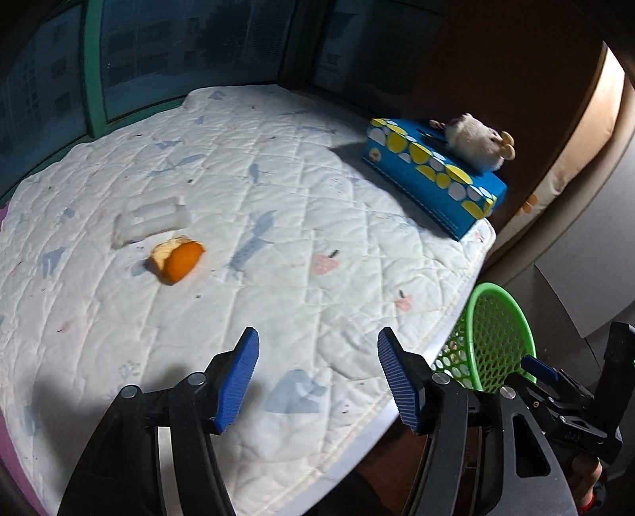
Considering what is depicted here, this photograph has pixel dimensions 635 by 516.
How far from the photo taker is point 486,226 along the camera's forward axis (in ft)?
1.237

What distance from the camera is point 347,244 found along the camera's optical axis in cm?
27.3

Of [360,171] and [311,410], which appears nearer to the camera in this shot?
[311,410]

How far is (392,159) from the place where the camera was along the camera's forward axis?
34.0 centimetres

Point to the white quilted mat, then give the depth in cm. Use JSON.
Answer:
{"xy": [278, 302], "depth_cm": 21.6}

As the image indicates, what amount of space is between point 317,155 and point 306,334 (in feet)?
0.985

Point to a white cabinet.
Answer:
[587, 246]

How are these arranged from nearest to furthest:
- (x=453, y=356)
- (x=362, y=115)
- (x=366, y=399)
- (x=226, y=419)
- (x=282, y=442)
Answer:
1. (x=226, y=419)
2. (x=282, y=442)
3. (x=366, y=399)
4. (x=453, y=356)
5. (x=362, y=115)

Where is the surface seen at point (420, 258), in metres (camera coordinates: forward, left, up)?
(0.286, -0.129, 0.015)

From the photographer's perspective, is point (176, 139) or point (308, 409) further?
point (176, 139)

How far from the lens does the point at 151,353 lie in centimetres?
16.2

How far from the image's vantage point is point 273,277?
0.229 meters

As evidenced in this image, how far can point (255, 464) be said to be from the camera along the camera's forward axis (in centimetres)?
13.2

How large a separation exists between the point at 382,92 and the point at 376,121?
359mm

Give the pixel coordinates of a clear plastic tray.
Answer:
(149, 219)

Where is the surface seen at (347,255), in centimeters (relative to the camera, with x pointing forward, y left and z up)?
(26.4, -3.4, 1.6)

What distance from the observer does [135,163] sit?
290 millimetres

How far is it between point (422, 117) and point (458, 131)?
16.4 centimetres

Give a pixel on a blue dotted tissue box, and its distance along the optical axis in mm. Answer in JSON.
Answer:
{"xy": [437, 183], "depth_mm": 295}

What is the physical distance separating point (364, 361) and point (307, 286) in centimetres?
8.6

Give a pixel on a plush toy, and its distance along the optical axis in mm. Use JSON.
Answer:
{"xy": [476, 143], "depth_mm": 259}

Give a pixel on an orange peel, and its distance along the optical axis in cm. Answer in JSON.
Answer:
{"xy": [177, 260], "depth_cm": 19.4}

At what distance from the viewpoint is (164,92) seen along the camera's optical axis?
0.413 meters
